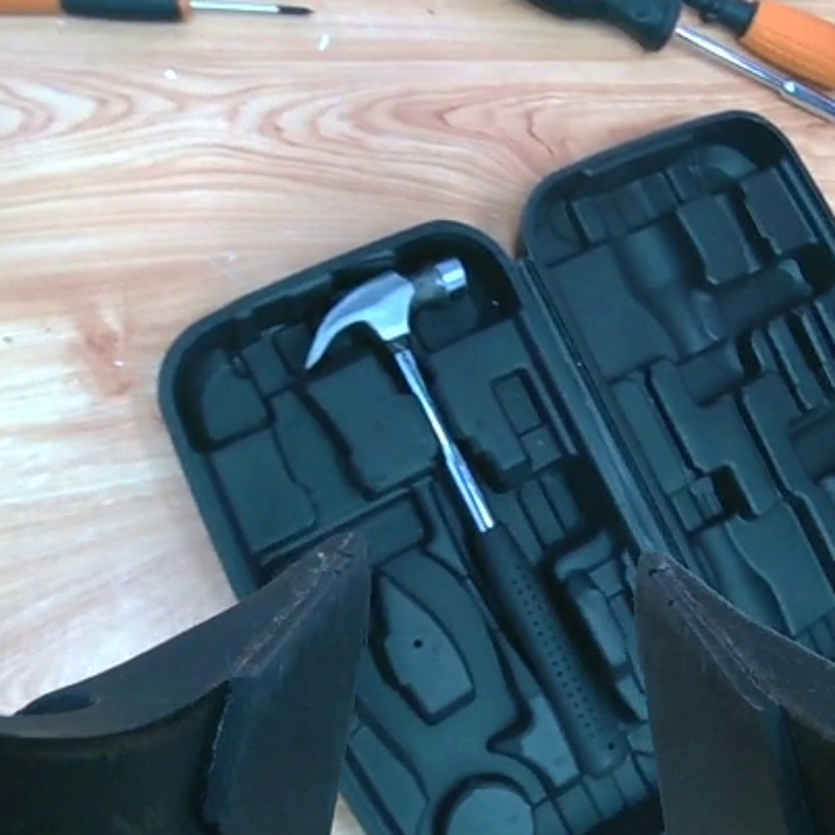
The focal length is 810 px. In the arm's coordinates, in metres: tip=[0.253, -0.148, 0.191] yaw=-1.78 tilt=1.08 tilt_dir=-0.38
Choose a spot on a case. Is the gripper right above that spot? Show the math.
Case: pixel (671, 381)
Going straight down, the gripper lands at: (370, 585)
Error right in the image ≈ 0.118 m
Error up in the image ≈ 0.087 m
Image right, in the arm's axes = (cos(yaw), sin(yaw)) = (cos(-1.78), sin(-1.78)) = (-0.208, -0.978)
Image up, in the arm's axes = (-sin(yaw), cos(yaw)) = (0.978, -0.208)
Move = error right · image right + error up · image up = 0.118 · (-0.208, -0.978) + 0.087 · (0.978, -0.208) = (0.061, -0.133) m
New position = tip + move = (0.253, -0.148) + (0.061, -0.133) = (0.314, -0.281) m
Length of the move = √(0.061² + (-0.133)²) = 0.146 m
Lined up (within 0.02 m)? 0.146 ≥ 0.02, so no
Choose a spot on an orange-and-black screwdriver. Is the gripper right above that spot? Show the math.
Orange-and-black screwdriver: pixel (649, 21)
Going straight down, the gripper lands at: (370, 585)
Error right in the image ≈ 0.110 m
Error up in the image ≈ 0.256 m
Image right, in the arm's axes = (cos(yaw), sin(yaw)) = (cos(-1.78), sin(-1.78)) = (-0.208, -0.978)
Image up, in the arm's axes = (-sin(yaw), cos(yaw)) = (0.978, -0.208)
Move = error right · image right + error up · image up = 0.110 · (-0.208, -0.978) + 0.256 · (0.978, -0.208) = (0.227, -0.161) m
New position = tip + move = (0.253, -0.148) + (0.227, -0.161) = (0.480, -0.309) m
Length of the move = √(0.227² + (-0.161)²) = 0.278 m
Lined up (within 0.02 m)? 0.278 ≥ 0.02, so no
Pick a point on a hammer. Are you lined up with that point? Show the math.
Hammer: pixel (381, 306)
Going straight down, the gripper lands at: (370, 585)
Error right in the image ≈ -0.005 m
Error up in the image ≈ 0.103 m
Image right, in the arm's axes = (cos(yaw), sin(yaw)) = (cos(-1.78), sin(-1.78)) = (-0.208, -0.978)
Image up, in the arm's axes = (-sin(yaw), cos(yaw)) = (0.978, -0.208)
Move = error right · image right + error up · image up = -0.005 · (-0.208, -0.978) + 0.103 · (0.978, -0.208) = (0.102, -0.017) m
New position = tip + move = (0.253, -0.148) + (0.102, -0.017) = (0.355, -0.165) m
Length of the move = √(0.102² + (-0.017)²) = 0.103 m
Lined up (within 0.02 m)? 0.103 ≥ 0.02, so no
